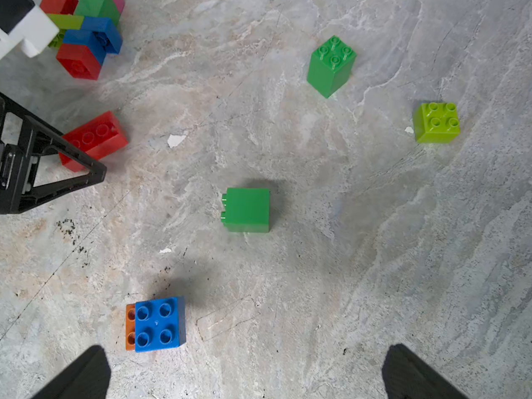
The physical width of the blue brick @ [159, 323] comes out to 1.4 in.
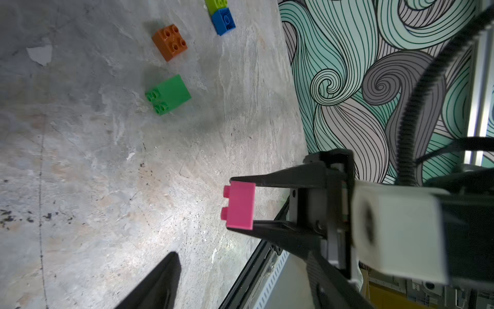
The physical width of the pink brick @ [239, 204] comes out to 0.8 in.
